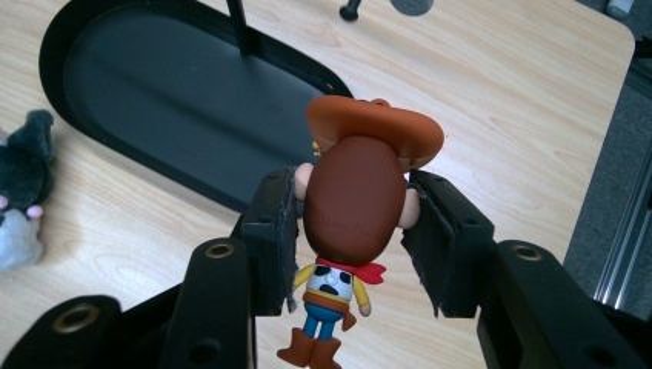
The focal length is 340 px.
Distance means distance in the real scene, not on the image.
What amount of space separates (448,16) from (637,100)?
114.4 centimetres

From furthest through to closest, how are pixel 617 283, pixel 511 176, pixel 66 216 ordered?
pixel 617 283
pixel 511 176
pixel 66 216

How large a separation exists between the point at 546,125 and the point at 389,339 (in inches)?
10.61

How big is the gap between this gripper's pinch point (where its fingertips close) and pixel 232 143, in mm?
229

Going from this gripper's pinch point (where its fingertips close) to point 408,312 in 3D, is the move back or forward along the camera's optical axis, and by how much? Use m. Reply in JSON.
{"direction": "forward", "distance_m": 0.195}

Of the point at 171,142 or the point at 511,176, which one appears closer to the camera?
the point at 171,142

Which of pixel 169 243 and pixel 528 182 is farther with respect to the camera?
pixel 528 182

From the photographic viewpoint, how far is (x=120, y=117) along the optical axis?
311 millimetres

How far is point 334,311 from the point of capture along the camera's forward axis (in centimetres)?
8.1

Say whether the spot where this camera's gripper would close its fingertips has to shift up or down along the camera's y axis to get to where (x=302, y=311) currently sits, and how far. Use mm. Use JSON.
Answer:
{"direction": "down", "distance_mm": 108}

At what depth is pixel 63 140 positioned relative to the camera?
1.005 feet

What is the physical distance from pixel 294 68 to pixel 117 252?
0.24 m

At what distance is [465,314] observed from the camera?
0.08 m

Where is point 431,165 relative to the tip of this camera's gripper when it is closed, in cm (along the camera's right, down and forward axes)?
(9.6, -2.5, 21.7)

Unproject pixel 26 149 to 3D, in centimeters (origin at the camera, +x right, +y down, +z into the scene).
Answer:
(-24.6, -2.8, 27.3)

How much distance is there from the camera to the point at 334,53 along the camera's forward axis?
339 millimetres

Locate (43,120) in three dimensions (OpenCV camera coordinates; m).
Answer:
(-0.238, -0.054, 0.280)

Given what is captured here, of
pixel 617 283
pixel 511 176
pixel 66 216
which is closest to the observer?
pixel 66 216

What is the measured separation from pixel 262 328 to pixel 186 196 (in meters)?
0.14

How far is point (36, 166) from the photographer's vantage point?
10.76 inches

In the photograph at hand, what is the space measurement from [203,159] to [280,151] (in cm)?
7.2

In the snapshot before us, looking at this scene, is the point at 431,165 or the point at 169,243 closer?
the point at 169,243

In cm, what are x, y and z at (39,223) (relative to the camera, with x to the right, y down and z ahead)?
(-25.3, 3.5, 29.3)

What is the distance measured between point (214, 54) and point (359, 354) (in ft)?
1.03

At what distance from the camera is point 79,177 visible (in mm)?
303

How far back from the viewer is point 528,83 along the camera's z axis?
0.35 m

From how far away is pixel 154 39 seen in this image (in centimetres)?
32.4
